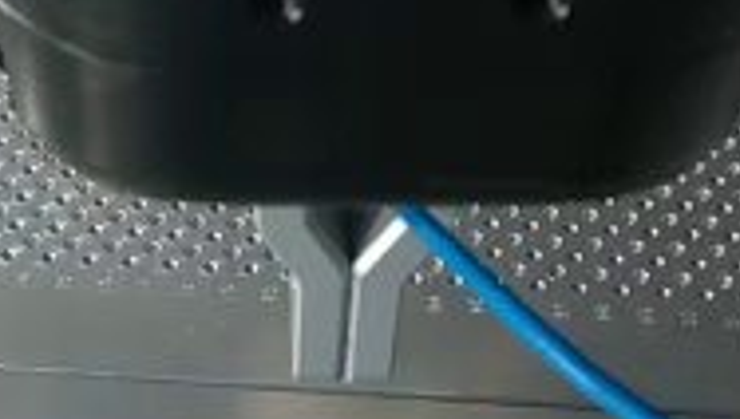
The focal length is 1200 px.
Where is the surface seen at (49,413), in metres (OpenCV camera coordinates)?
(-0.141, 0.089, 0.514)

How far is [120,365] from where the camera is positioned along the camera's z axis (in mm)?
536

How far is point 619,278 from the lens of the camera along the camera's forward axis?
0.602 metres

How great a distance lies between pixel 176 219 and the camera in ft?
1.980

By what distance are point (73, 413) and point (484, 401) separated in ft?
0.603

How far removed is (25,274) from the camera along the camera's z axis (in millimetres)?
568

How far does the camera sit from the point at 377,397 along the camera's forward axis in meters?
0.539

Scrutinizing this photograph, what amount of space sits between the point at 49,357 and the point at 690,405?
0.290 m

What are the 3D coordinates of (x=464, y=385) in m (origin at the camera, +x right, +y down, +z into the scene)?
(0.043, 0.080, 0.547)

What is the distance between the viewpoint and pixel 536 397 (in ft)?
1.794

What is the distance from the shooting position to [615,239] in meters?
0.621

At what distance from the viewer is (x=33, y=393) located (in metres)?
0.521

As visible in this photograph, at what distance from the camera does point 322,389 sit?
53.8 cm

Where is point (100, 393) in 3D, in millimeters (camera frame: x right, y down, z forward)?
(-120, 82, 524)
